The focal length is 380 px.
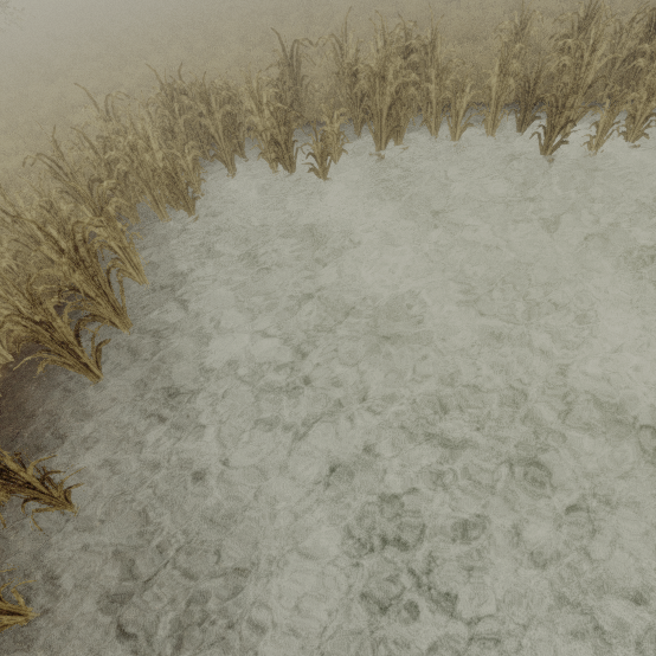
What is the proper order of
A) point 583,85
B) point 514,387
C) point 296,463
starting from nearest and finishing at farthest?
point 296,463 → point 514,387 → point 583,85

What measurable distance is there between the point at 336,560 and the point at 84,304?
460 centimetres

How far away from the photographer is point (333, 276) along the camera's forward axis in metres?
6.12

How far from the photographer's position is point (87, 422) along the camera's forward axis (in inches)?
186

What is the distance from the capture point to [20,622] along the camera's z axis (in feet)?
10.3

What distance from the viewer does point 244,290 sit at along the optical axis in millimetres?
6110

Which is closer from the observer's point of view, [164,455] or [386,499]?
[386,499]

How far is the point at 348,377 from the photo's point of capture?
4.81 metres

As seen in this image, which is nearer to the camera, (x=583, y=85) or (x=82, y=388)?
(x=82, y=388)

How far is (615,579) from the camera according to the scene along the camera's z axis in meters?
3.19

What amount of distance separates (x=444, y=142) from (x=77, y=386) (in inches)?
327

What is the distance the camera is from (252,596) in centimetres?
333

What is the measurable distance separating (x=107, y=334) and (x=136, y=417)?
1741mm

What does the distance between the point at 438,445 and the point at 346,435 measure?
3.32 ft

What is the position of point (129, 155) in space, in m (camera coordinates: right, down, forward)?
(-3.50, -3.02, 6.70)

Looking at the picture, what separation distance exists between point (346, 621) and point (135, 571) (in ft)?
6.70

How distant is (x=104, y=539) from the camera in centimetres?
376

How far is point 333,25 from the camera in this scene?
47.6 ft

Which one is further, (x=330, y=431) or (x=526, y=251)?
(x=526, y=251)

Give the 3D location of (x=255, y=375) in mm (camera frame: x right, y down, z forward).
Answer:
(-962, 638, 4950)

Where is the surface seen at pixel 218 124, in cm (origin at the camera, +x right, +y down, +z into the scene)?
(-225, -414, 782)

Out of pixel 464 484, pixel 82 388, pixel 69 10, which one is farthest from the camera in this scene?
pixel 69 10
